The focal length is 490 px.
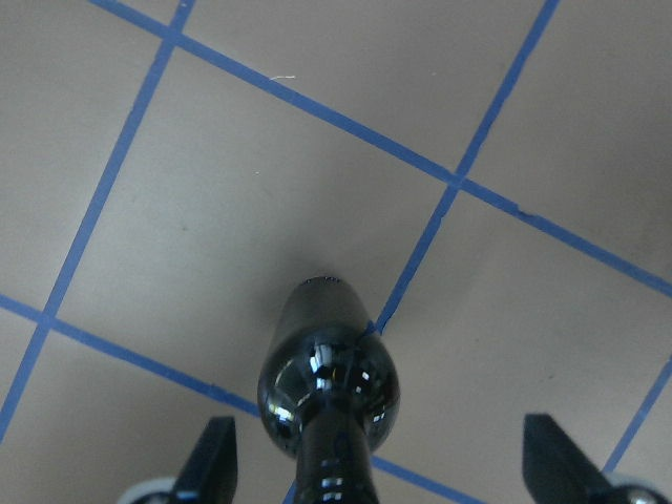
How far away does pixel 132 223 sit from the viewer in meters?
0.38

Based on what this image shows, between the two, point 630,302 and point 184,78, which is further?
point 630,302

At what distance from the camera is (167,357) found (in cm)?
39.2

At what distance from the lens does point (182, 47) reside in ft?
1.18

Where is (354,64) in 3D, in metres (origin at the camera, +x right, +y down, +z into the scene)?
(0.010, -0.141, 0.367)

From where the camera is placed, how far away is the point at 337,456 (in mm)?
167

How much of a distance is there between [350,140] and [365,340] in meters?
0.18

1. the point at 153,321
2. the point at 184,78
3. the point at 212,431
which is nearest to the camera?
the point at 212,431

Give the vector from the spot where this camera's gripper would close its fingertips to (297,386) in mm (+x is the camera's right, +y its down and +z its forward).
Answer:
(-32, 4, 63)

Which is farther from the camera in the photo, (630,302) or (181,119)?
(630,302)

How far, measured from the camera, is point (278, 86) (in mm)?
366

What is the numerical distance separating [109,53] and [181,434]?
303 millimetres

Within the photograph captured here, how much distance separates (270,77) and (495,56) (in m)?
0.17

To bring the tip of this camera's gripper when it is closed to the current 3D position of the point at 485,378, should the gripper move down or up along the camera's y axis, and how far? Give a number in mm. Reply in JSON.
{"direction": "down", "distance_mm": 49}

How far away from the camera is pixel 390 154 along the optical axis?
1.240ft

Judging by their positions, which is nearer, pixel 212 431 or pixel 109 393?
pixel 212 431

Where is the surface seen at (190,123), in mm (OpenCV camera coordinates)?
(-113, -97, 367)

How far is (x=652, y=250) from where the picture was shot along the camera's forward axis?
40.1cm

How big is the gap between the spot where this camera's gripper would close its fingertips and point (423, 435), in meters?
0.28

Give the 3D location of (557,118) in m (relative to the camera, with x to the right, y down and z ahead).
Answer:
(0.170, -0.105, 0.381)

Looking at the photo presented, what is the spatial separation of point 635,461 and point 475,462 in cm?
14.6

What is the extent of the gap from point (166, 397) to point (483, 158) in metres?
0.32

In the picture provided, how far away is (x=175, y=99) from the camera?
1.193 ft

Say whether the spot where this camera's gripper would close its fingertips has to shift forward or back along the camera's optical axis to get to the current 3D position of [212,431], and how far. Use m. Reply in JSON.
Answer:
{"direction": "back", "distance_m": 0.023}

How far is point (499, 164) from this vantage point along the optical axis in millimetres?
384

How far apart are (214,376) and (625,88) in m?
0.40

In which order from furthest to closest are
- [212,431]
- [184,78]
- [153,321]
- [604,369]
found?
1. [604,369]
2. [153,321]
3. [184,78]
4. [212,431]
